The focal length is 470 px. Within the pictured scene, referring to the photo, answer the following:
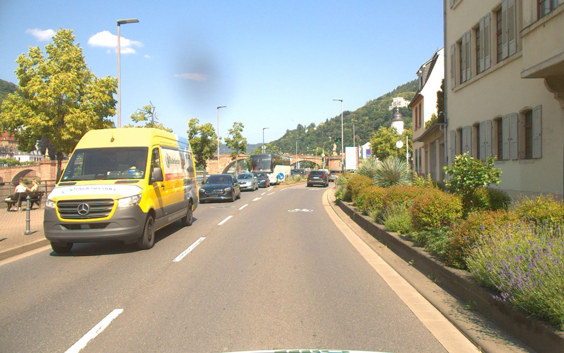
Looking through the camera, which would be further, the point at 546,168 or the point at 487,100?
the point at 487,100

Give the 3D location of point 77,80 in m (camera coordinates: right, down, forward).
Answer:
(-9.83, -4.20, 22.35)

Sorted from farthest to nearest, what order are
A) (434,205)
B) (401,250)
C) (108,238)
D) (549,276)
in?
1. (108,238)
2. (401,250)
3. (434,205)
4. (549,276)

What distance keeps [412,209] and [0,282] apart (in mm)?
6705

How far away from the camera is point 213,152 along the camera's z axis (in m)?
46.5

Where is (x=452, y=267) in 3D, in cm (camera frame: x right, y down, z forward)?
(210, 112, 598)

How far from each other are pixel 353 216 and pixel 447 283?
329 inches

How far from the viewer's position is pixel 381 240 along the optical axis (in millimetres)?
10101

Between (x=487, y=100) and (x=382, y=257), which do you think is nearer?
(x=382, y=257)

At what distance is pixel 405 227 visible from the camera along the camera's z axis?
9449mm

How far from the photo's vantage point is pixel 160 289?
252 inches

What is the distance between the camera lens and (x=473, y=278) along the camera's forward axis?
5309 millimetres

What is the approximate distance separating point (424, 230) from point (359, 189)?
8797mm

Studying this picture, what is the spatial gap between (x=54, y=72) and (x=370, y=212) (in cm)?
1712

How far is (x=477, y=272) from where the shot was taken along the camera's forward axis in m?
4.93

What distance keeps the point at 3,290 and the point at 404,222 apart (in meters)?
6.97

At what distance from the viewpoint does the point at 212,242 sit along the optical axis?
1056 cm

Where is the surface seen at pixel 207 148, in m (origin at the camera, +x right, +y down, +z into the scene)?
(-7.68, -2.27, 45.92)

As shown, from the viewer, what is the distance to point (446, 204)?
791 centimetres

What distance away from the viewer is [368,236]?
429 inches

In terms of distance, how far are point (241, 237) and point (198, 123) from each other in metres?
36.9

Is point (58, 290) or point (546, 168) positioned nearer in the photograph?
point (58, 290)

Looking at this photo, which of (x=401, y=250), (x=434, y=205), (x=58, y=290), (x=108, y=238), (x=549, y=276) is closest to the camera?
(x=549, y=276)
